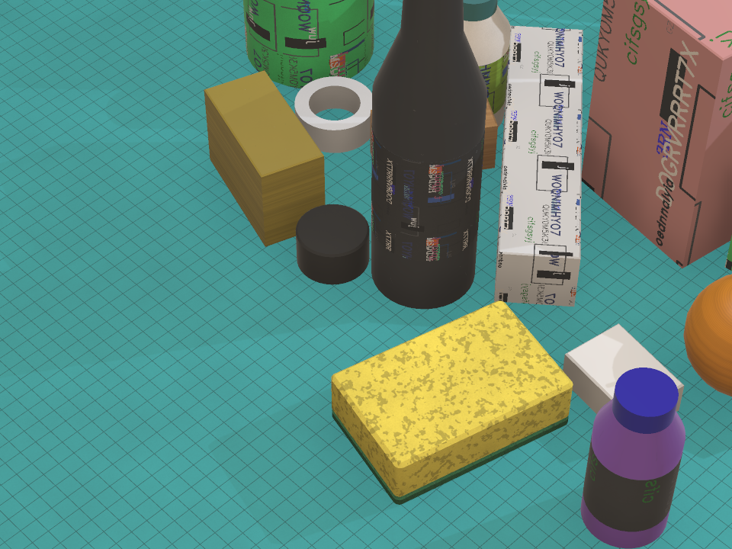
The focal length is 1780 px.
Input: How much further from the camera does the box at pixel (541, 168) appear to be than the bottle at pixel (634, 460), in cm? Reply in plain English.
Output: Estimated 17.8 centimeters.
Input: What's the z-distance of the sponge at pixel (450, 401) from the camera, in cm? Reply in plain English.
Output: Depth: 91.9 centimeters.
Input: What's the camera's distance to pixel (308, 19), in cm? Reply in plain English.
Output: I'd estimate 108.5 centimeters.
